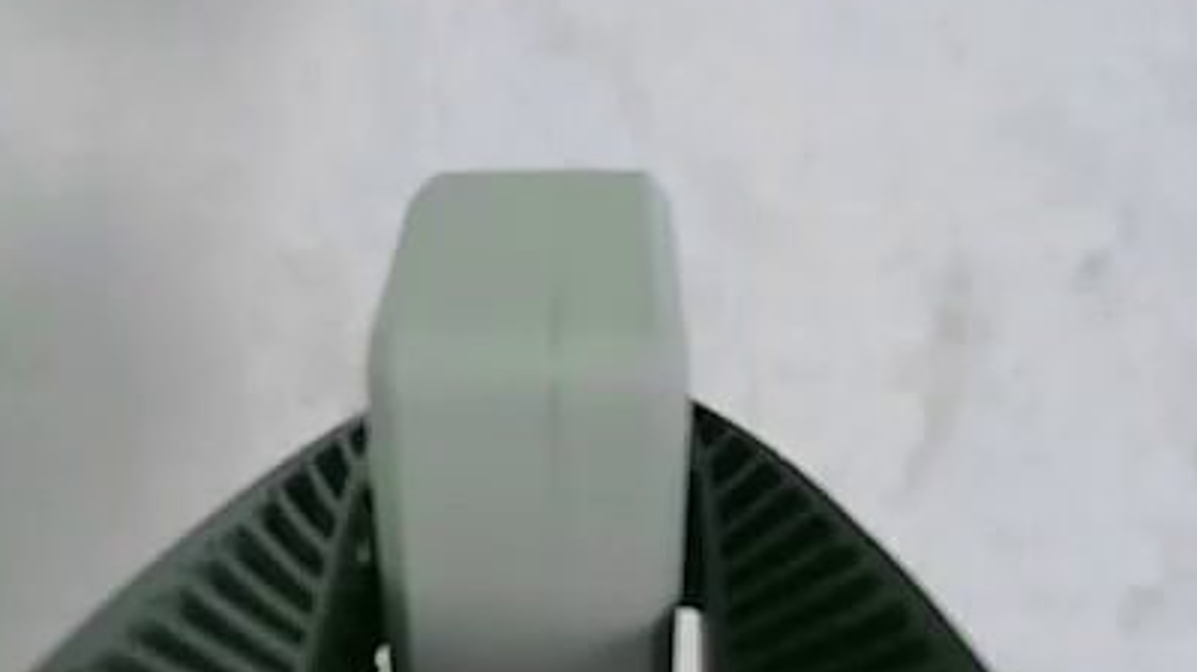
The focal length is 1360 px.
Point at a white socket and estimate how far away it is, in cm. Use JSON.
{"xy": [526, 532], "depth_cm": 10.2}
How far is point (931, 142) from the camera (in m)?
0.18
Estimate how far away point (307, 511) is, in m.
0.11
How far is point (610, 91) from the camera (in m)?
0.18
